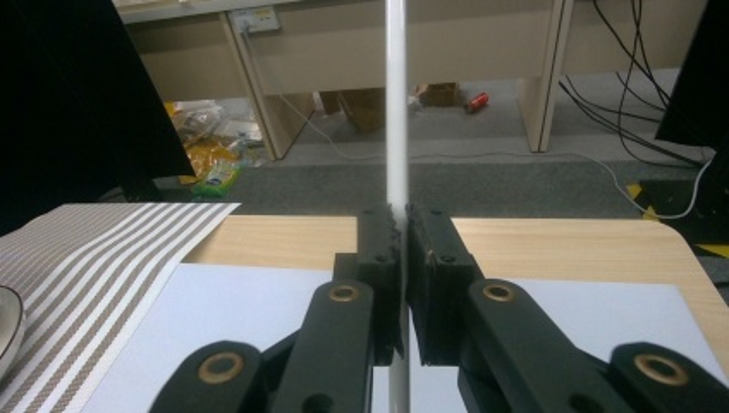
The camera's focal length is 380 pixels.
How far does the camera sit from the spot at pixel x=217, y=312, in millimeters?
329
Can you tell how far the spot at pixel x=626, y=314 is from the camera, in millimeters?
269
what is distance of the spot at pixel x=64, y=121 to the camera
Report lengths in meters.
1.283
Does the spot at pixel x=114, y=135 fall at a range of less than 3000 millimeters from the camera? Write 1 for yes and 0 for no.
1
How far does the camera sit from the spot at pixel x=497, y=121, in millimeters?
1841
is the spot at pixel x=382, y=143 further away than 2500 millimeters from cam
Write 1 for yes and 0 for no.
0
